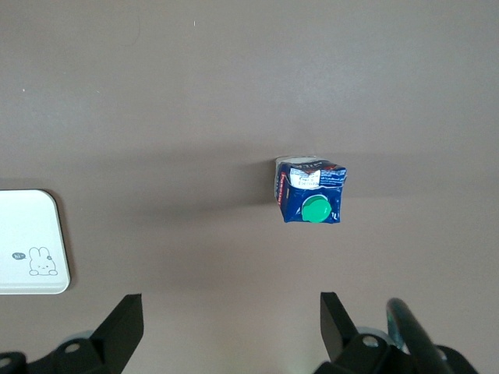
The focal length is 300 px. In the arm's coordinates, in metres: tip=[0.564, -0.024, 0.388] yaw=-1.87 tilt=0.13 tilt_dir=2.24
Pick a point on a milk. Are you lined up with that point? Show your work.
Milk: at (311, 192)
Where the gripper would land: (259, 172)
Offset right in the image ≈ 0.066 m
Offset up in the image ≈ 0.013 m (as if seen from straight overhead; perspective puts the point's pixel below the landing spot)
Image right, in the arm's axes = (cos(yaw), sin(yaw)) = (cos(-1.87), sin(-1.87)) = (-0.295, -0.956)
Image up, in the arm's axes = (-sin(yaw), cos(yaw)) = (0.956, -0.295)
Move = offset right · image right + offset up · image up = 0.066 · (-0.295, -0.956) + 0.013 · (0.956, -0.295) = (-0.007, -0.067) m
New position = tip + move = (0.564, -0.024) + (-0.007, -0.067) = (0.557, -0.091) m
Distance to move = √((-0.007)² + (-0.067)²) = 0.067 m
Lined up (within 0.02 m)? 0.067 ≥ 0.02, so no
